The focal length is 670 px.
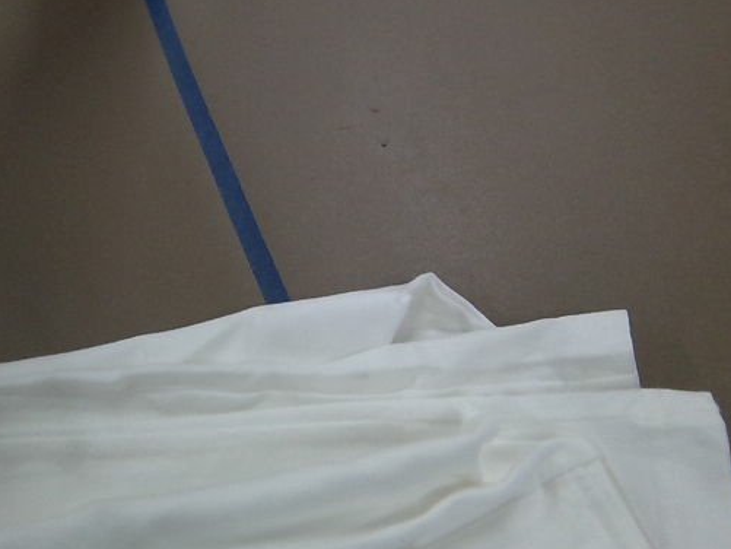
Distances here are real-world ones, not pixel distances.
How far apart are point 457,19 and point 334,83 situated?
0.074 m

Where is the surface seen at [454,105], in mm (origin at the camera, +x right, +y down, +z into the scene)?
(42, -81, 326)

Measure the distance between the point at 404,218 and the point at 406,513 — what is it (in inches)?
4.91

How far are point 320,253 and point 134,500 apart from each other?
0.402 ft

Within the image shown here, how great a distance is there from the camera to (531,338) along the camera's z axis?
0.874 feet

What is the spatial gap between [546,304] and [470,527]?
9.4 centimetres

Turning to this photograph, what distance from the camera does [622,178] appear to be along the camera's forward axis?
0.302 meters

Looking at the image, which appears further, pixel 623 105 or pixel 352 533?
pixel 623 105

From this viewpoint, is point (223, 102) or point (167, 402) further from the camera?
point (223, 102)

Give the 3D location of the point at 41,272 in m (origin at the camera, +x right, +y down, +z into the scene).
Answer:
(-0.143, -0.001, 0.295)

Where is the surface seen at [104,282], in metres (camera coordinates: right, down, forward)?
(-0.114, 0.004, 0.291)

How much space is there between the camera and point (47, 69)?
0.350 metres

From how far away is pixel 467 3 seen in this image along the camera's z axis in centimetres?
35.7

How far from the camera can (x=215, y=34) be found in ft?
1.168

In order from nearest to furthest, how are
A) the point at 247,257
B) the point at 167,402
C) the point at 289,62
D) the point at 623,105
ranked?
the point at 167,402
the point at 247,257
the point at 623,105
the point at 289,62

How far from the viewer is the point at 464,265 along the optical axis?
0.935 feet

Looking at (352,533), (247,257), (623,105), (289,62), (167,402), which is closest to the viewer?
(352,533)

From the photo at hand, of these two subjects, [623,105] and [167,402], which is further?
[623,105]

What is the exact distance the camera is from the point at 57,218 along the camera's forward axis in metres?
0.307

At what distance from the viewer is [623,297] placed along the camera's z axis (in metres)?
0.276

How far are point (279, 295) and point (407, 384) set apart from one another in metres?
0.067

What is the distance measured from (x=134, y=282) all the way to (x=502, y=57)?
0.207 meters

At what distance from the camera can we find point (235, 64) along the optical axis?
345 mm
